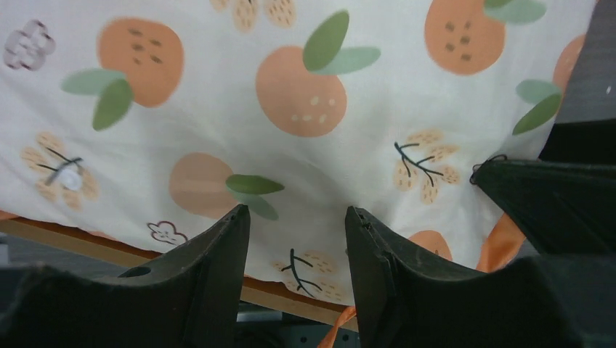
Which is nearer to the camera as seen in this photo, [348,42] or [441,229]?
[348,42]

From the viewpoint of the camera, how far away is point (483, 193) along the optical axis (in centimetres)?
16.7

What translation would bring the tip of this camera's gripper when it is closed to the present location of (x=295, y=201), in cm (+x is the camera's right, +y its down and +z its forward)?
(-0.3, -0.5, 1.3)

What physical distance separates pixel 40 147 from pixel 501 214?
25.0cm

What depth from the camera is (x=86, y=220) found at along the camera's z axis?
0.173m

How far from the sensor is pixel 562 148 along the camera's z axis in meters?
0.191

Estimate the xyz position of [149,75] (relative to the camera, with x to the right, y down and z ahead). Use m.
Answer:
(-0.072, -0.045, 0.141)

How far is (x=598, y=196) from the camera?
0.128 m

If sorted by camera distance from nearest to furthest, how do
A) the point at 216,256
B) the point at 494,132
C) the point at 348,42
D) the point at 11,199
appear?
the point at 216,256
the point at 348,42
the point at 494,132
the point at 11,199

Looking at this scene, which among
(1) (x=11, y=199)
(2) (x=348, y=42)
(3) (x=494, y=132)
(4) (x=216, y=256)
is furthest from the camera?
(1) (x=11, y=199)

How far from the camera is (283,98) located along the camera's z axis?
13.6cm

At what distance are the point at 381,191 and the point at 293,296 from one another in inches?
3.90

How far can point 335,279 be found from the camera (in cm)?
17.7

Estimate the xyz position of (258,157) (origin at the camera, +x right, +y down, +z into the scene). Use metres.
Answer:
(-0.025, -0.009, 0.156)

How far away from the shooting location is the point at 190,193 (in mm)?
164

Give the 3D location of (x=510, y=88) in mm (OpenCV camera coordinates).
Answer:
(93, -40, 143)

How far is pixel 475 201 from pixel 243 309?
0.132 metres

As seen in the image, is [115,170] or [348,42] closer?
[348,42]

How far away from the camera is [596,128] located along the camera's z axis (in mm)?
180

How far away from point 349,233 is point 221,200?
0.080 metres

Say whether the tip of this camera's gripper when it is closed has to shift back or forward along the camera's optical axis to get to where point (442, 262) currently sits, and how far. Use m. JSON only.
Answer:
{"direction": "back", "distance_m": 0.069}

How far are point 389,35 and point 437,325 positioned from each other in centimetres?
11.4

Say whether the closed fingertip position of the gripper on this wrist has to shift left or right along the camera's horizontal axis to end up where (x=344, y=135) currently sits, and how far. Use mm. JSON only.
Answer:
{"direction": "right", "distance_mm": 19}

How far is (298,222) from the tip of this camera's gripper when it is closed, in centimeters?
1.8

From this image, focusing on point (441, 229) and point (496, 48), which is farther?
point (441, 229)

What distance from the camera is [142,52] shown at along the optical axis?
13.6 cm
